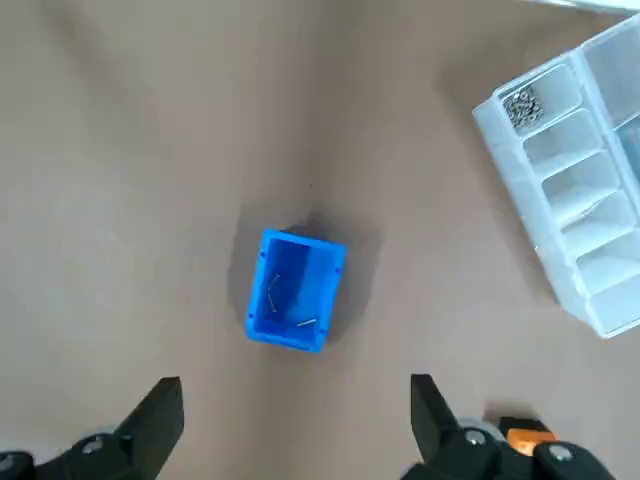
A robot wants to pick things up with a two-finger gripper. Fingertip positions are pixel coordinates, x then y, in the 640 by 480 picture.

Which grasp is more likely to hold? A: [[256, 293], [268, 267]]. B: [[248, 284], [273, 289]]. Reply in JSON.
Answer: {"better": "B", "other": "too_narrow"}

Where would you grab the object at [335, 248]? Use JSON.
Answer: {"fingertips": [[315, 295], [340, 301]]}

